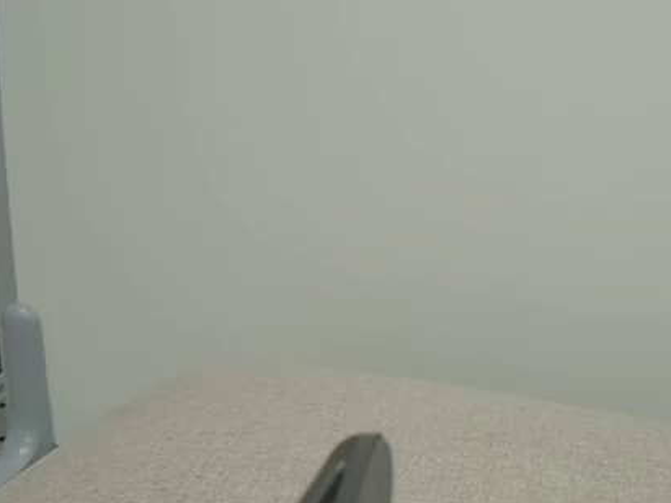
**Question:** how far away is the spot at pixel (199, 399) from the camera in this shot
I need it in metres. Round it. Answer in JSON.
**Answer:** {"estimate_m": 0.52}

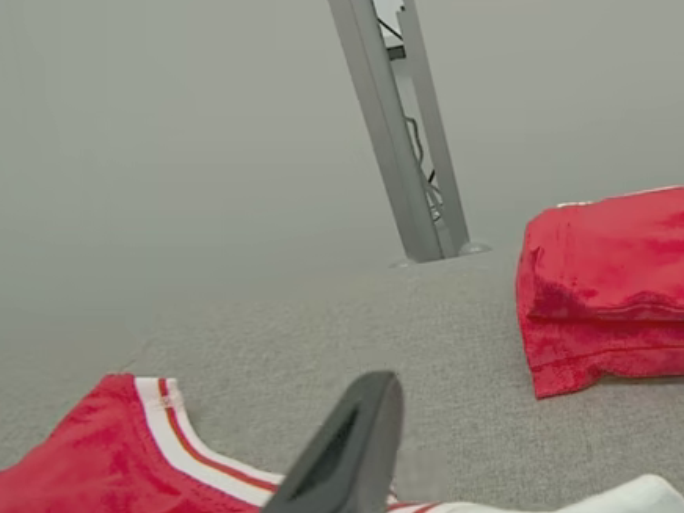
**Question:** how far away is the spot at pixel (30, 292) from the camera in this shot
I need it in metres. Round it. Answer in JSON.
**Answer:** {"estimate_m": 0.86}

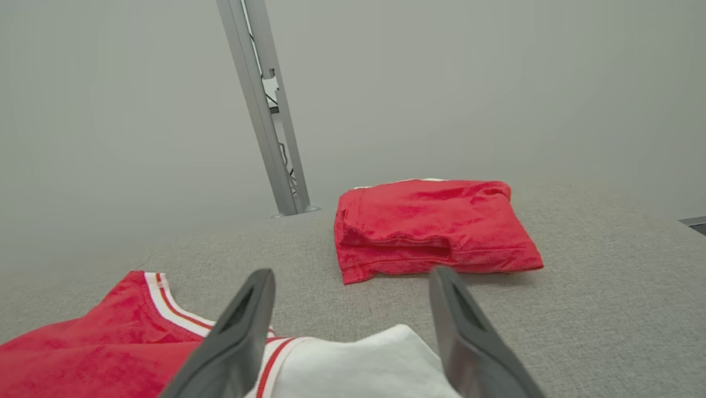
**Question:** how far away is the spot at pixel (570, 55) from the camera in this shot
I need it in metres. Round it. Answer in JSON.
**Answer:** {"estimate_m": 0.70}

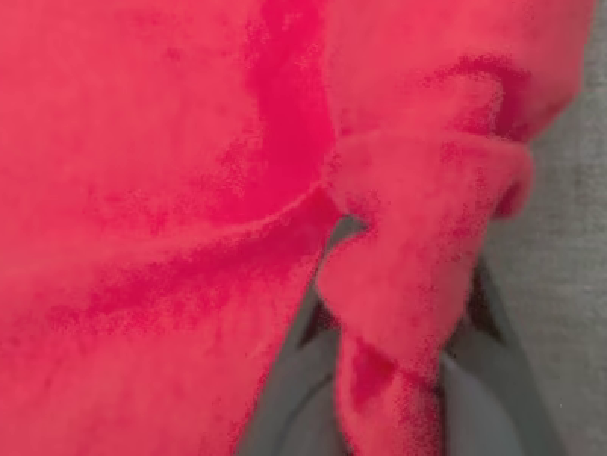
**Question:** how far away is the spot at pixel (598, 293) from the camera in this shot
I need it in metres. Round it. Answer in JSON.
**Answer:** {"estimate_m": 0.10}

